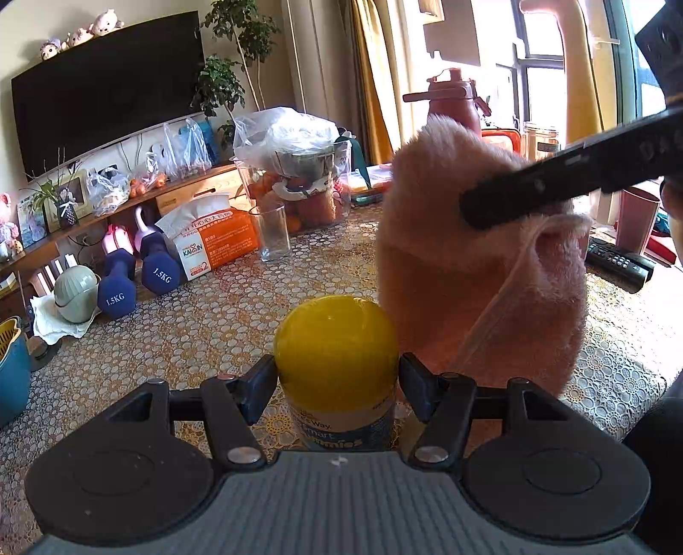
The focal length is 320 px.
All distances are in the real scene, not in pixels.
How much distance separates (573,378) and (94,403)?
0.473m

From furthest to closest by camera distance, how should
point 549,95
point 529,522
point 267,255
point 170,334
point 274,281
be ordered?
point 549,95
point 267,255
point 274,281
point 170,334
point 529,522

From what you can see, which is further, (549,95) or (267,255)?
(549,95)

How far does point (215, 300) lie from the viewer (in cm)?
40.5

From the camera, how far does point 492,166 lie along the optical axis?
144 millimetres

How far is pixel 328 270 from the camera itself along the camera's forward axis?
0.431 m

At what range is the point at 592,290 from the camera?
0.305 meters

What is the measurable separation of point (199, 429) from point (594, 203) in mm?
683

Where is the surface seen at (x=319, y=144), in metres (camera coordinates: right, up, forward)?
(-0.031, 0.238, 0.504)

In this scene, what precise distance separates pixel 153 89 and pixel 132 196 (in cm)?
62.8

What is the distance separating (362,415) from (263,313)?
0.851ft

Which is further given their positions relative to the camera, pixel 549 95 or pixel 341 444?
pixel 549 95

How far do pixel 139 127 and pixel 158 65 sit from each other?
375 millimetres

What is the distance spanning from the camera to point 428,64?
1.520 meters

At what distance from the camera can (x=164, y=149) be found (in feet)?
4.888

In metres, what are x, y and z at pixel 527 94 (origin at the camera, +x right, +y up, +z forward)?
(1.733, 1.744, 2.161)

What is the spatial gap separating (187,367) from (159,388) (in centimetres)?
24.2

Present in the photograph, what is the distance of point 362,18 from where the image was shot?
122.6 cm

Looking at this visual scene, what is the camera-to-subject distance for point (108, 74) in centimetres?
111.7

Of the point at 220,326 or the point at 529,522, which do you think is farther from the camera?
the point at 220,326

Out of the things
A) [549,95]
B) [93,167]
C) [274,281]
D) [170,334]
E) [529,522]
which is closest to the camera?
[529,522]

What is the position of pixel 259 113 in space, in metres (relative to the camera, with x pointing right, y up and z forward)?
(-0.124, 0.270, 0.441)

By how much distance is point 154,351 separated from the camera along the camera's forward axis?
12.71 inches
